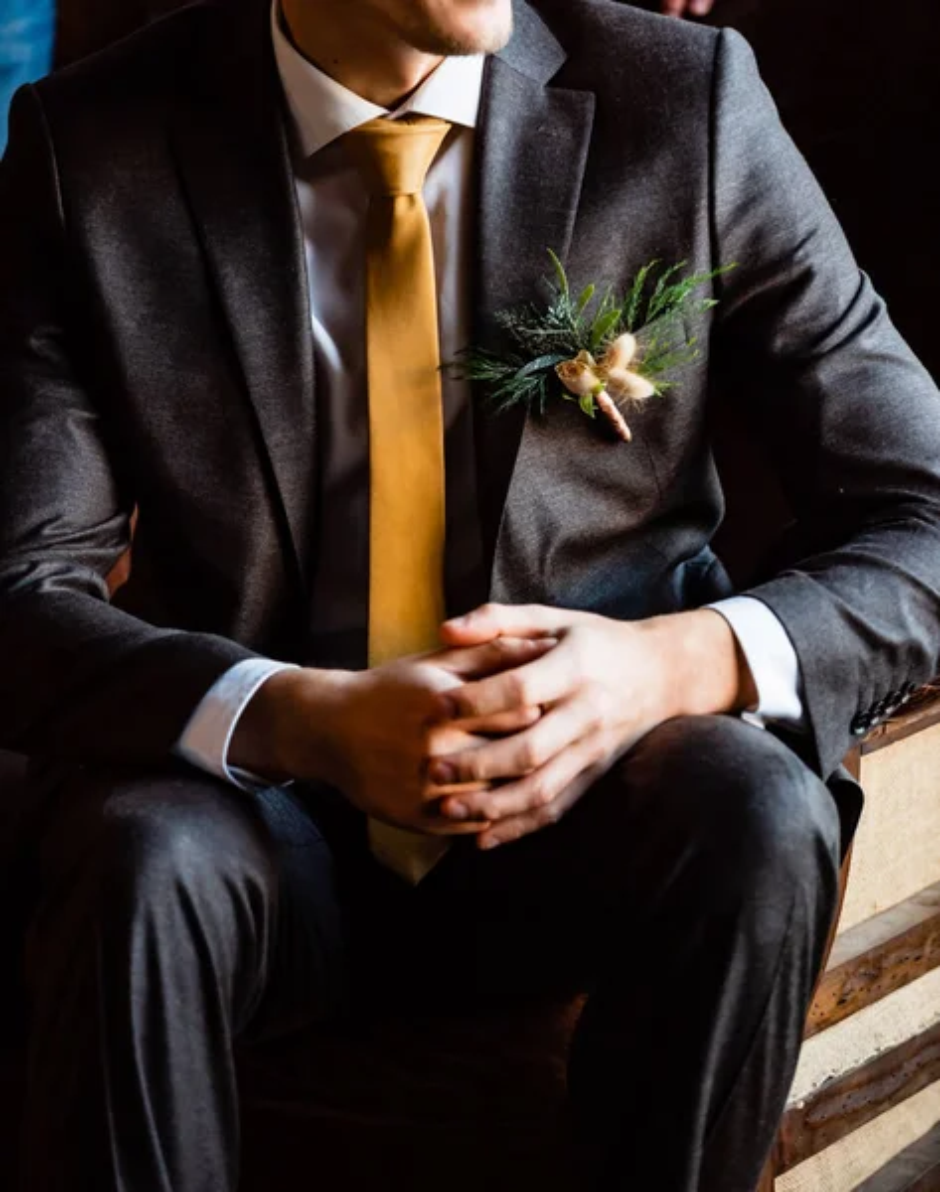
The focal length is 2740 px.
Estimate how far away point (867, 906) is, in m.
1.978
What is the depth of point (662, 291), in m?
1.734
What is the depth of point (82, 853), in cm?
153.2
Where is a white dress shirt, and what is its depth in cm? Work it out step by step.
Pixel: (344, 334)
Opposite edges: (273, 12), (756, 716)
Size in the image = √((756 − 273)² + (716 − 12)²) = 854 px
Actual size ≈ 55.0 cm
Depth = focal length × actual size / size in the image = 2740 × 55.0 / 854 = 176.5 cm
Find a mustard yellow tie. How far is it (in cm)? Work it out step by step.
Pixel: (404, 422)
Opposite edges: (398, 124), (410, 881)
Size in the image = √((410 − 398)² + (881 − 124)²) = 757 px
Actual size ≈ 48.1 cm
Depth = focal length × actual size / size in the image = 2740 × 48.1 / 757 = 174.1 cm
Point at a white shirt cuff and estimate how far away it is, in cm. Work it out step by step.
Pixel: (766, 660)
Opposite edges: (740, 596), (795, 728)
Size in the image = √((795 − 740)² + (728 − 596)²) = 143 px
Actual size ≈ 8.4 cm
Depth = focal length × actual size / size in the image = 2740 × 8.4 / 143 = 161.0 cm
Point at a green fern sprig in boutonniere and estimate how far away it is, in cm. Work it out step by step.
Pixel: (593, 344)
Opposite edges: (460, 378), (716, 302)
Size in the image = √((716 − 460)² + (378 − 302)²) = 267 px
Actual size ≈ 16.7 cm
Depth = focal length × actual size / size in the image = 2740 × 16.7 / 267 = 171.4 cm
